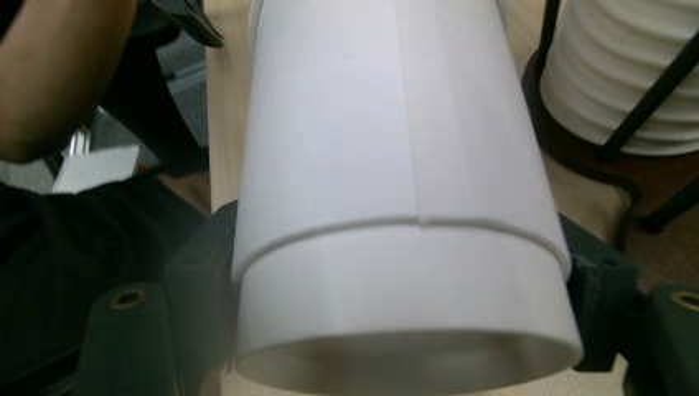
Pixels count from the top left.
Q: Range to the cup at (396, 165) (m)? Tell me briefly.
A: Its depth is about 0.055 m.
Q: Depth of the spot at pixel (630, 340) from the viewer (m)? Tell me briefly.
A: That's 0.067 m.
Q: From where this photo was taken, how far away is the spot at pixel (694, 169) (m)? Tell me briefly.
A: Roughly 0.162 m from the viewpoint.
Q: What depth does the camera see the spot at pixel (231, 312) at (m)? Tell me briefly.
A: It's 0.066 m away.
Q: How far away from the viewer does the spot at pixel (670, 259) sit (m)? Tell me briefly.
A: Maybe 0.149 m.
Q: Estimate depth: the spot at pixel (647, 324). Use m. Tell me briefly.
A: Depth: 0.063 m.
